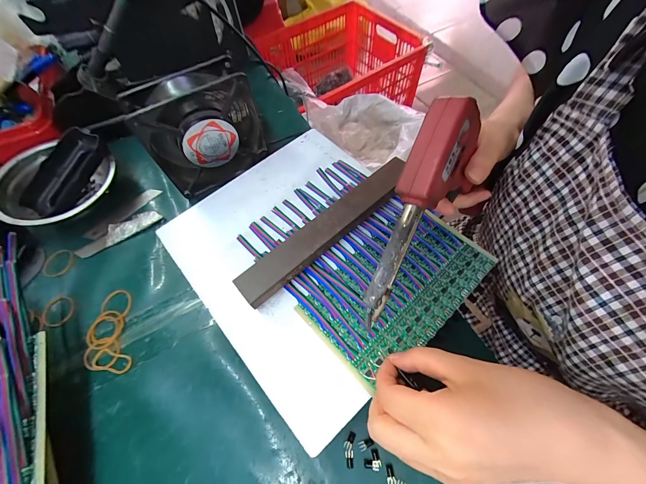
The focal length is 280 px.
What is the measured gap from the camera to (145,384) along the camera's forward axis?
258mm

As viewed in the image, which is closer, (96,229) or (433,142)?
(433,142)

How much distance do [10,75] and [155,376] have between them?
1.287 ft

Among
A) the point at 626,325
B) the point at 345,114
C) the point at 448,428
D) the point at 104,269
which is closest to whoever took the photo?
the point at 448,428

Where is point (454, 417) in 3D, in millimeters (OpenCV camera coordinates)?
(69, 91, 146)

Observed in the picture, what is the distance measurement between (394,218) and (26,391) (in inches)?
13.50

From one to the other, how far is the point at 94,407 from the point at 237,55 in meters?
0.50

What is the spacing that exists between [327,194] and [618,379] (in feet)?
0.85

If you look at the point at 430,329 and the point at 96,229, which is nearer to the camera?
the point at 430,329

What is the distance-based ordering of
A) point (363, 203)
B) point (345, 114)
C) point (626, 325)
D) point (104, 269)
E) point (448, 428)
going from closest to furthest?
point (448, 428), point (626, 325), point (363, 203), point (104, 269), point (345, 114)

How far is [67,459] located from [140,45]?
1.578 feet

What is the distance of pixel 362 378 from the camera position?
22.1 centimetres

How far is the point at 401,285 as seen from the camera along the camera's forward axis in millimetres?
252

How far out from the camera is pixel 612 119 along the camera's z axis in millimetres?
179

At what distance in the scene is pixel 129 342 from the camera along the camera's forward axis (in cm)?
27.5

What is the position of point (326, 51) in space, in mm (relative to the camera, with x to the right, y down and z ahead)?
(20, -1027, 1512)

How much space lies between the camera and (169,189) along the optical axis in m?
0.35

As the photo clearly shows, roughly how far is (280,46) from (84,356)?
4.724ft

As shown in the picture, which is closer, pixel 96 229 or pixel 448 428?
pixel 448 428

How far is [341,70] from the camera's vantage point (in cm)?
164.5

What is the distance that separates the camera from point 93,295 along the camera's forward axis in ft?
0.98

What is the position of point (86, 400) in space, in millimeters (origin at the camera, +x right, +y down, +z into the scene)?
(-214, 143, 254)

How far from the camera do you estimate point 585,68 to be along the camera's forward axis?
192 mm
